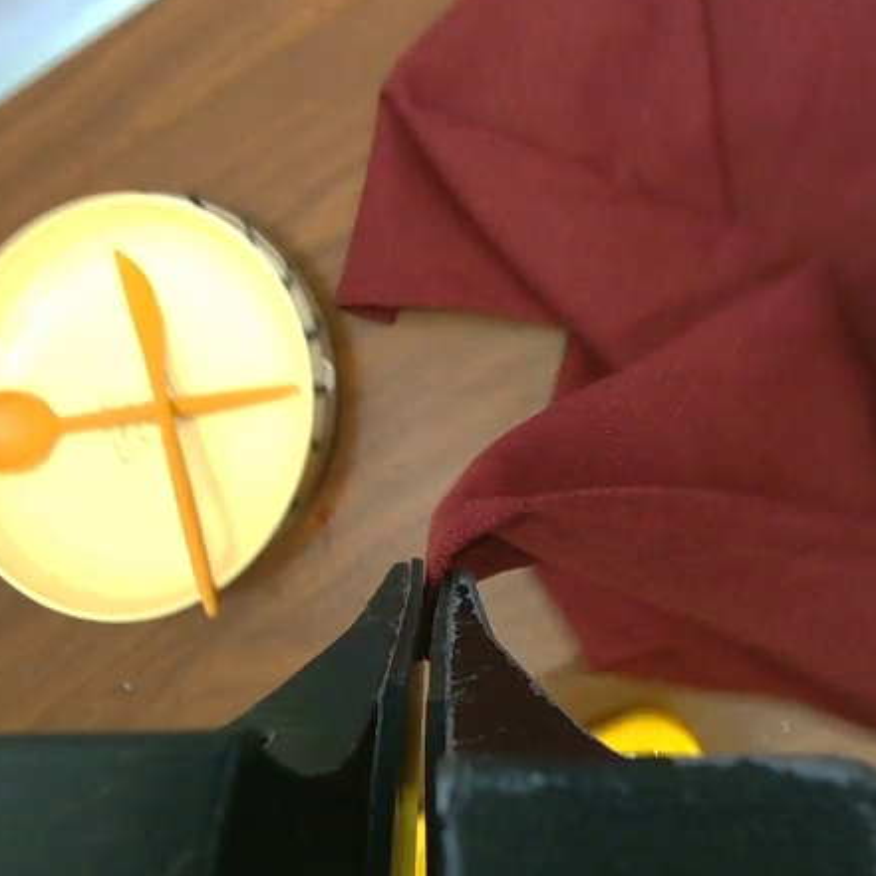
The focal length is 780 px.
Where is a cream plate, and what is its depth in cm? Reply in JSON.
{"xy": [80, 533], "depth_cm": 38.7}
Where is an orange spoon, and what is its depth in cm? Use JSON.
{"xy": [10, 430], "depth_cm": 38.6}
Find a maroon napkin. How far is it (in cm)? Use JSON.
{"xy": [646, 161], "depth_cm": 34.7}
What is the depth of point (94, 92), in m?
0.414
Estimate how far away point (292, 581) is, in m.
0.376
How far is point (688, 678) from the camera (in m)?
0.322
